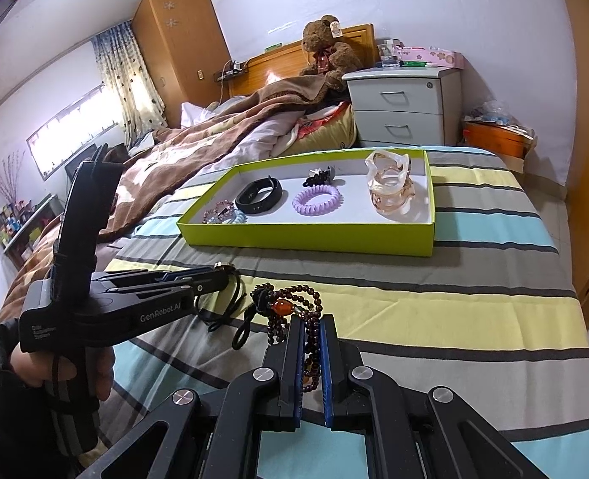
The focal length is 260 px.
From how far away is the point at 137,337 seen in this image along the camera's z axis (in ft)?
0.697

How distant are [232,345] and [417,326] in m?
0.133

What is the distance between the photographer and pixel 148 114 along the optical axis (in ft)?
7.419

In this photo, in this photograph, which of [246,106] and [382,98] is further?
[246,106]

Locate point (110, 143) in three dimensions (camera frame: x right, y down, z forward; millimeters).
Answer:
(-1949, -1050, 2100)

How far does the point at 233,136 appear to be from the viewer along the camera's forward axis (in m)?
0.978

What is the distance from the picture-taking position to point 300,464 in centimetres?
10.3

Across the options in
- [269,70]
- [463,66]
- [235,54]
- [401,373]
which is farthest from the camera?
[235,54]

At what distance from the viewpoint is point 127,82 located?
1.933 m

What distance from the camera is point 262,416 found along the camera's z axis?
0.061 meters

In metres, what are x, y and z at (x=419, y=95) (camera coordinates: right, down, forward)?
(0.440, -0.534, 0.756)

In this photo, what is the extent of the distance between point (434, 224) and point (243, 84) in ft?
7.420

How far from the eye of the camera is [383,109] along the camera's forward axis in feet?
2.946

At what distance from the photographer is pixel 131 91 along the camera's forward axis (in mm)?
2014

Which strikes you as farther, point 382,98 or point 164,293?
point 382,98

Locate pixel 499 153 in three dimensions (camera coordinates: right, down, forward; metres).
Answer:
(0.868, -0.392, 0.815)

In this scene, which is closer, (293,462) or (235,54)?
(293,462)

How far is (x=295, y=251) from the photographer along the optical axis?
24.4 centimetres

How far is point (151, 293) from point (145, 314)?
0.066ft

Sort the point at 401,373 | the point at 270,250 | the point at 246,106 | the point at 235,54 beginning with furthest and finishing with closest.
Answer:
1. the point at 235,54
2. the point at 246,106
3. the point at 270,250
4. the point at 401,373

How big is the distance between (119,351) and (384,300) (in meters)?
0.258

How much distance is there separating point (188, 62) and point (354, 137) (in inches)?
69.29

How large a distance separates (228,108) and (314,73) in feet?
1.776
